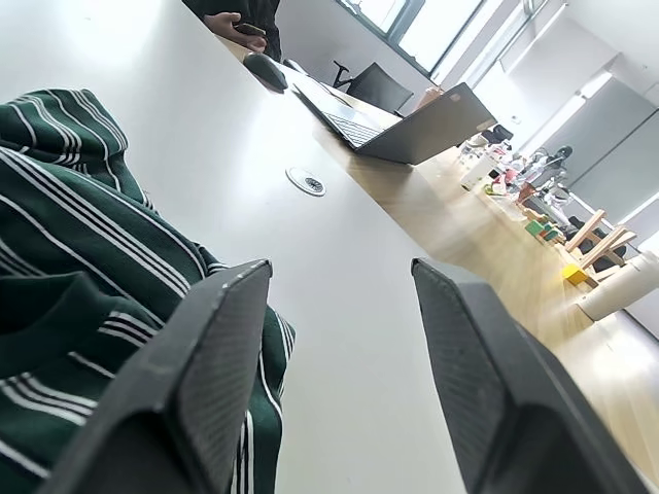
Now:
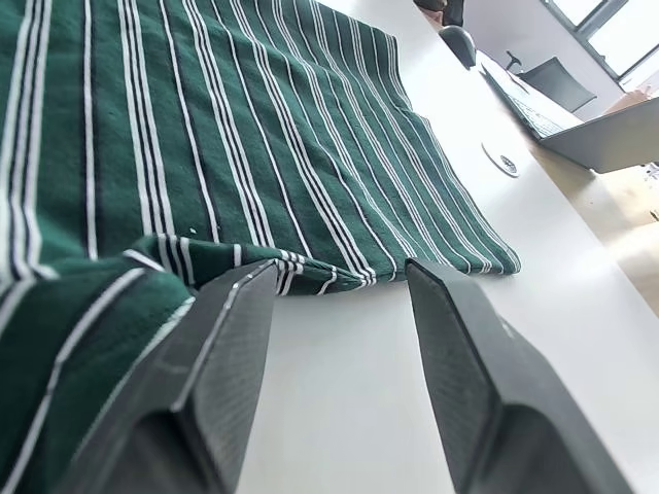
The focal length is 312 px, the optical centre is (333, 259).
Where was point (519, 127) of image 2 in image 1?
[337, 140]
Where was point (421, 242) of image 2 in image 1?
hidden
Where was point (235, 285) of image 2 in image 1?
on the gripper
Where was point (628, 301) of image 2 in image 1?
hidden
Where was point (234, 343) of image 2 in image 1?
on the gripper
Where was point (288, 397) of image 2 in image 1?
out of view
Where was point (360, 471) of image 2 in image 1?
out of view
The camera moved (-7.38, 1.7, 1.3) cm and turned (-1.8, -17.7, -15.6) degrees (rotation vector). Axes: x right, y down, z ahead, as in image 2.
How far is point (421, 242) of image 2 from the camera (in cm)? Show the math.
Same point in image 1: hidden, so can't triangulate
Estimated depth: about 21.3 cm
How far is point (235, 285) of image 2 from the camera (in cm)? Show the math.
Same point in image 1: it moves with the camera, so can't triangulate
Estimated depth: about 7.4 cm
